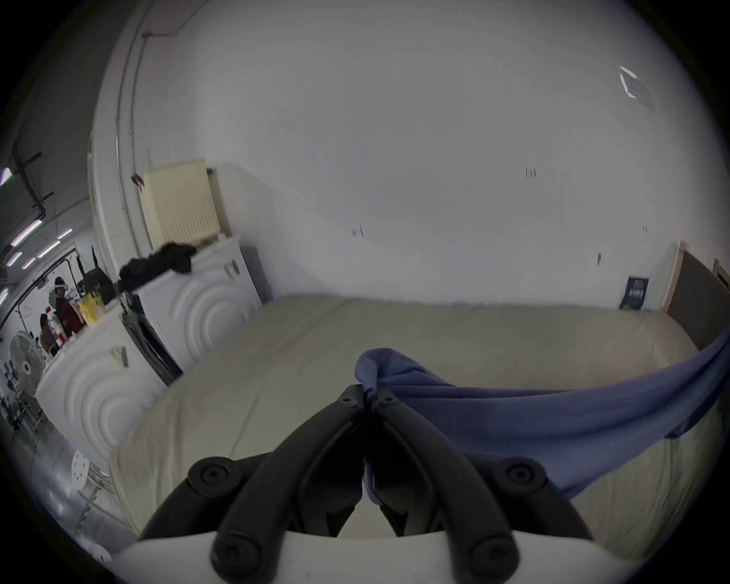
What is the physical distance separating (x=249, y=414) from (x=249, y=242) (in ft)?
3.147

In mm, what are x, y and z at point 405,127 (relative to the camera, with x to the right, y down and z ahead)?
(131, -546, 568)

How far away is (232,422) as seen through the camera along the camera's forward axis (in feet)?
1.362

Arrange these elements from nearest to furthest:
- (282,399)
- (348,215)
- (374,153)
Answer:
1. (282,399)
2. (374,153)
3. (348,215)

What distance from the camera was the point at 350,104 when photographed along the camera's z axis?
0.577 meters

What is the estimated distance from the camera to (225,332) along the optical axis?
0.873 m

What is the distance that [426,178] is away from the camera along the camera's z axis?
636 mm

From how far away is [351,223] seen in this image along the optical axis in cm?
82.3

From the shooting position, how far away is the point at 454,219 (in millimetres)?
669

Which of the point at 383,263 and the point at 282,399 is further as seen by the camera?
the point at 383,263

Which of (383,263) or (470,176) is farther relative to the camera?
(383,263)

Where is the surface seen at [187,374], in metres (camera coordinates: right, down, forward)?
(-0.638, 0.294, 0.568)

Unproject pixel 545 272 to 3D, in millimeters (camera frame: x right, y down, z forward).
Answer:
(659, -77, 612)

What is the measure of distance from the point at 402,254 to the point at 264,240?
72.7cm

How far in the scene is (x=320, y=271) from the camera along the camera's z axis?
1.006 m

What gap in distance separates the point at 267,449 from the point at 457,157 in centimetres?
94.6

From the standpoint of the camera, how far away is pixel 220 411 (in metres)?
0.444

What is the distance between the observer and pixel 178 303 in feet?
2.139

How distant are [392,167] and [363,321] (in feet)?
1.770

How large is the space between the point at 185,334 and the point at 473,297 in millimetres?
1178

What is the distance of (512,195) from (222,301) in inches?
48.59

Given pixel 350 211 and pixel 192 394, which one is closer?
pixel 192 394

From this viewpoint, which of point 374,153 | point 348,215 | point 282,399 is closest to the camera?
point 282,399
